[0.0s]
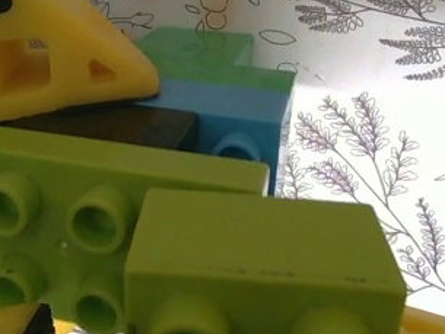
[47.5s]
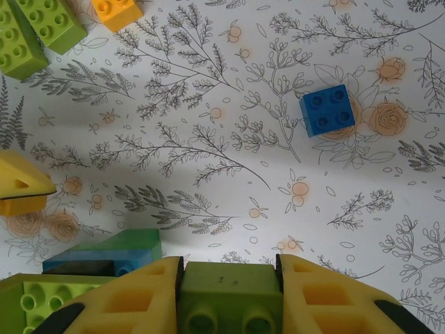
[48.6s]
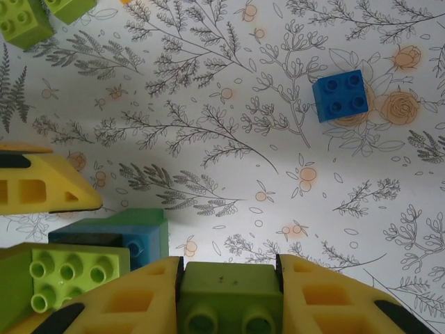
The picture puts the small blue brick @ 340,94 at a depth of 198 mm.
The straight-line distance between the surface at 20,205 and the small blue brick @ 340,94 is 203 mm.
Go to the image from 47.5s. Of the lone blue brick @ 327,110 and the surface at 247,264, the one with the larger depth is the lone blue brick @ 327,110.
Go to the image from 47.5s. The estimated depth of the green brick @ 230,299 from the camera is 77 mm.
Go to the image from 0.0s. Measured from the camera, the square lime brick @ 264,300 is 68 mm away.
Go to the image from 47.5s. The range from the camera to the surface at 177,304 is 77 mm.
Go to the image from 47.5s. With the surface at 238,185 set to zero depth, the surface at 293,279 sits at -154 mm.
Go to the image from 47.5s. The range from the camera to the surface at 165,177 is 235 mm.
